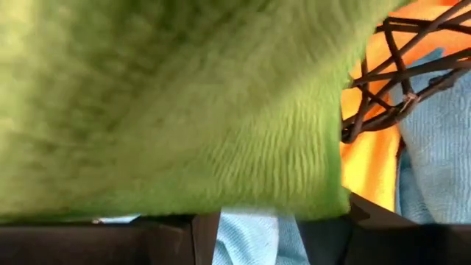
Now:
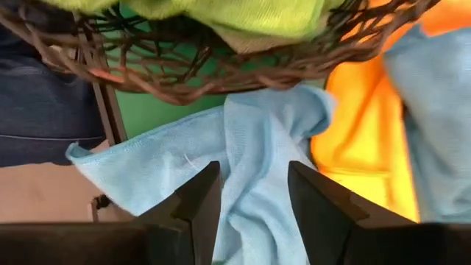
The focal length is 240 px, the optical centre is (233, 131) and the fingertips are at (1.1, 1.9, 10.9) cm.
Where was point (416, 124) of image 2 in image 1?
[410, 163]
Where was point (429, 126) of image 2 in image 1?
[422, 178]
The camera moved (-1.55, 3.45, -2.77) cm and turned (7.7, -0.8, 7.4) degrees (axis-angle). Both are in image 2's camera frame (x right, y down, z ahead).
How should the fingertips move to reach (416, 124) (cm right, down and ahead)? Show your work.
In image 1: (410, 163)
Lens distortion: small
Without the rotation = (410, 163) rotated by (-7.7, 0.8, -7.4) degrees = (424, 173)
Disparity in y = 173 − 124 = 49 px
Pixels from centre = 173 − 131 = 42 px
Depth = (focal length × move down − pixels from centre × move ahead) ÷ disparity = (240 × 3.45 − 42 × (-2.77)) ÷ 49 = (828 − (-116.34)) ÷ 49 = 944.34 ÷ 49 = 19.3 cm
Right of the camera ≈ 14.9 cm
Down from the camera ≈ -0.5 cm
From the fingertips = (right, down, depth) − fingertips = (14.9, -0.5, 19.3) − (1.1, 1.9, 10.9) = (13.8, -2.4, 8.4) cm
Would closing now pinch that exact spot? no
